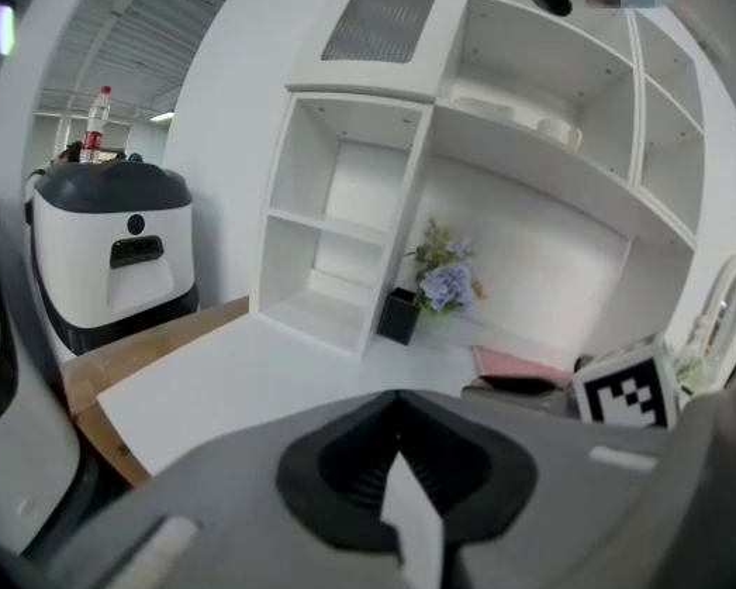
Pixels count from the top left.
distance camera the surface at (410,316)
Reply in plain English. 0.510 m from the camera.
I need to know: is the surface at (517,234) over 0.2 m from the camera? yes
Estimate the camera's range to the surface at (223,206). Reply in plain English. The depth is 0.722 m.
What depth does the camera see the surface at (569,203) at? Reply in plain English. Around 0.417 m.
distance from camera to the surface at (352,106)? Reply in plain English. The depth is 0.323 m.
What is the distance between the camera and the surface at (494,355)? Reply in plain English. Around 0.560 m.
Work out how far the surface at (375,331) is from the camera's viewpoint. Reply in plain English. About 0.503 m from the camera.
